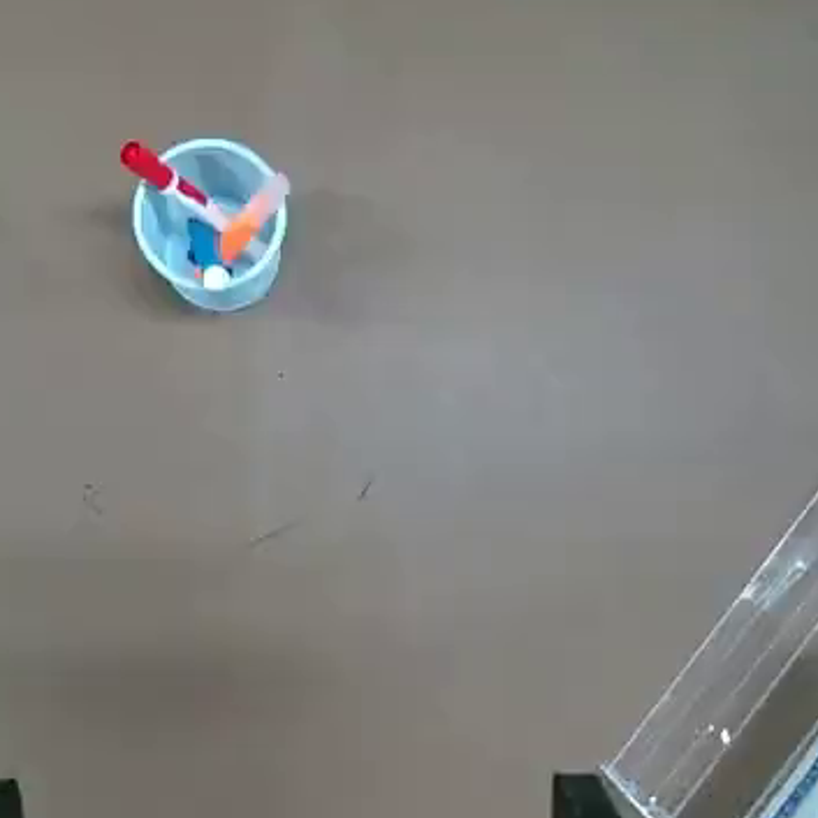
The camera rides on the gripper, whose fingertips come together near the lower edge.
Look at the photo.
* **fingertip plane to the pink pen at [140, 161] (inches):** 15
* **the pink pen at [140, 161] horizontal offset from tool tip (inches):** 4 left
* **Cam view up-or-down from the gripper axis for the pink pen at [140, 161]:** up
